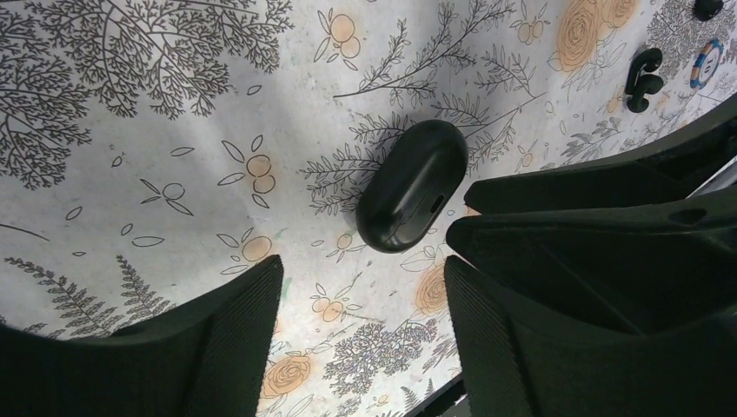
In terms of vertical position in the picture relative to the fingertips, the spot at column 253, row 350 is further down.
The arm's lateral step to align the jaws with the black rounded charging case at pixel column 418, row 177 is 2.3cm right.
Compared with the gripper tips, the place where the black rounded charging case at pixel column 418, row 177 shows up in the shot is higher.
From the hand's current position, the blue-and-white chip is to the right.
